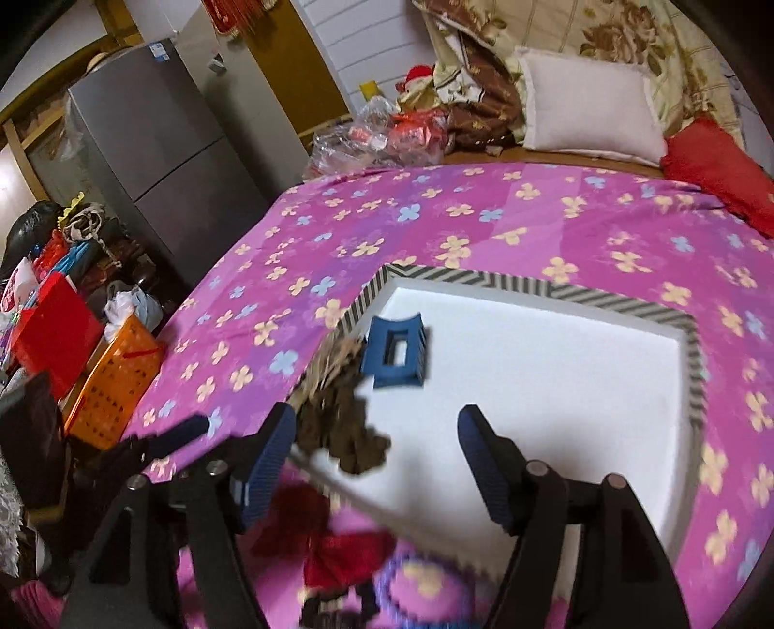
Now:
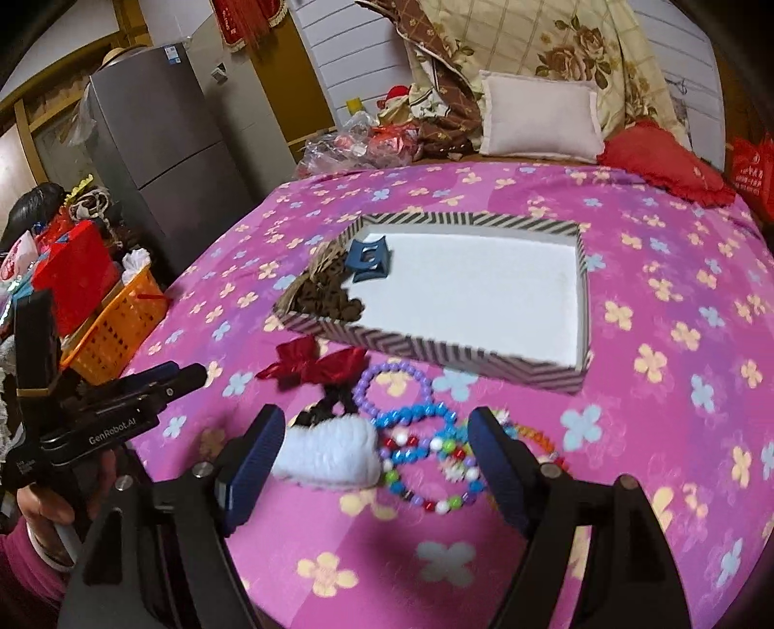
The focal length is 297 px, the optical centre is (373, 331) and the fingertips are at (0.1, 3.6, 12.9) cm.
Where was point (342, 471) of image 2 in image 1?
out of view
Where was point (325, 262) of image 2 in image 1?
[331, 371]
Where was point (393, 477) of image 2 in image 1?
out of view
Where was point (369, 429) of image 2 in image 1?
out of view
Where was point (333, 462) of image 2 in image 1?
out of view
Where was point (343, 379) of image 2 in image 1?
[356, 579]
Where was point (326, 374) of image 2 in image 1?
[334, 573]
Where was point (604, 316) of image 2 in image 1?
[699, 473]
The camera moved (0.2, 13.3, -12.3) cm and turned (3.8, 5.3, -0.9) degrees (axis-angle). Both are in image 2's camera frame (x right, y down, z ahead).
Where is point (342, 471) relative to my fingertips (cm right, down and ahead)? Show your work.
In image 1: out of view, so can't triangulate
Estimated depth ≈ 17.7 cm
Right of the camera ≈ -2.0 cm
Down from the camera ≈ 9.1 cm
From the fingertips = (right, down, depth) - fingertips = (-2.0, 9.1, 17.7) - (0.1, 3.6, 12.9) = (-2.1, 5.5, 4.8) cm
Between the fingers? no
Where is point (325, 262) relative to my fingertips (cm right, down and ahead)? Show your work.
In image 1: (331, 371)
Lens distortion: small
With the camera's turn undone = (331, 371) rotated by (-3.8, -5.3, 0.9) degrees = (301, 391)
Shift in y = 391 - 262 = 129 px
Pixels from centre = 391 - 331 = 60 px
Depth = (focal length * move down - pixels from centre * move ahead) / shift = (297 * 13.3 - 60 * (-12.3)) / 129 = (3950.1 - (-738)) / 129 = 4688.1 / 129 = 36.3 cm
Right of the camera ≈ -6.0 cm
Down from the camera ≈ -8.7 cm
From the fingertips = (right, down, depth) - fingertips = (-6.0, -8.7, 36.3) - (0.1, 3.6, 12.9) = (-6.1, -12.3, 23.4) cm
Between the fingers? no
